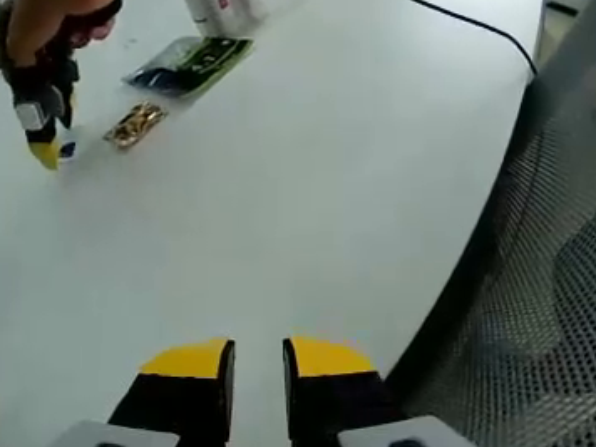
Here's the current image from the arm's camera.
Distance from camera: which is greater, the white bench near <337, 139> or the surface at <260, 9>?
The surface at <260, 9>.
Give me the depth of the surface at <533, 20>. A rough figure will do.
Approx. 0.30 m.
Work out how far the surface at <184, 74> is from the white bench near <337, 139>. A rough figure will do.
Approx. 0.22 m.
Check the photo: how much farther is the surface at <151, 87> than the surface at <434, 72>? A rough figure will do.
Approx. 0.09 m.
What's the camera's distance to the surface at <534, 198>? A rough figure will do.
Approx. 0.20 m.
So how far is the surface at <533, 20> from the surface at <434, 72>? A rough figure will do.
Approx. 0.19 m.
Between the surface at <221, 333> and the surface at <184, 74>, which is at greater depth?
The surface at <184, 74>.
